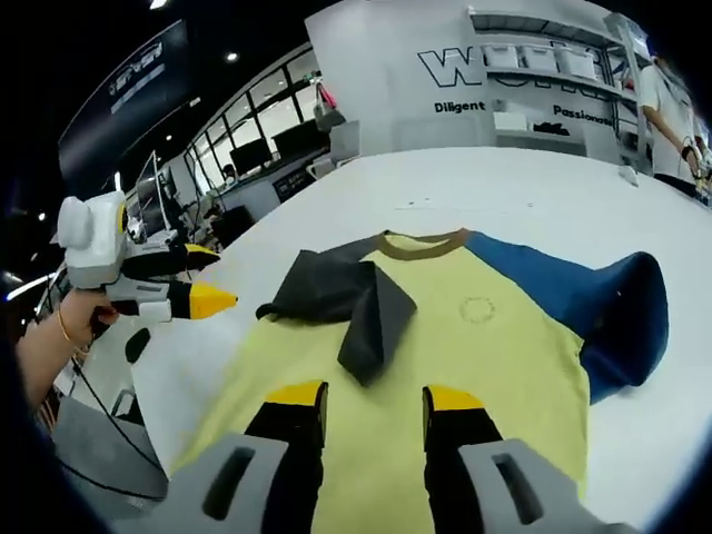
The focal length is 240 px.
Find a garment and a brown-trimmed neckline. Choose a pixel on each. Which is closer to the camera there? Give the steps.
Garment: pixel (507, 323), depth ≈ 18.6 cm
Brown-trimmed neckline: pixel (453, 239), depth ≈ 29.9 cm
Compare the depths: 18.6 < 29.9
Closer: garment
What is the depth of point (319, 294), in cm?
28.7
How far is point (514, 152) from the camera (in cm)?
63.2
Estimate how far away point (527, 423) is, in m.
0.115
